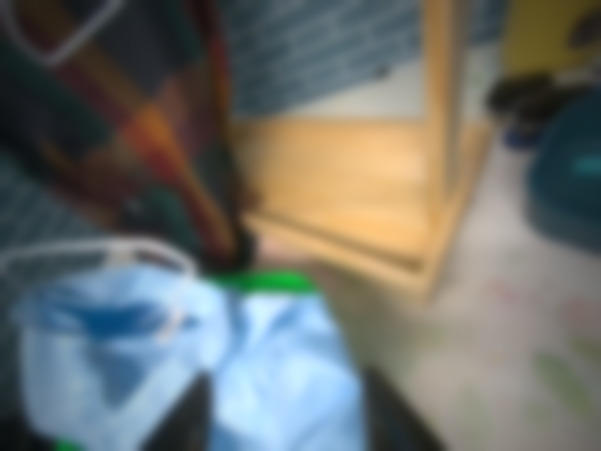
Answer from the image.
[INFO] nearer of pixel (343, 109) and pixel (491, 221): pixel (491, 221)
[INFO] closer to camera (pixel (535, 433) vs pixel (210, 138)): pixel (535, 433)
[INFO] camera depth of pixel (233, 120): 670 mm
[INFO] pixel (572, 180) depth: 327 mm
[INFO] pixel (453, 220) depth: 301 mm
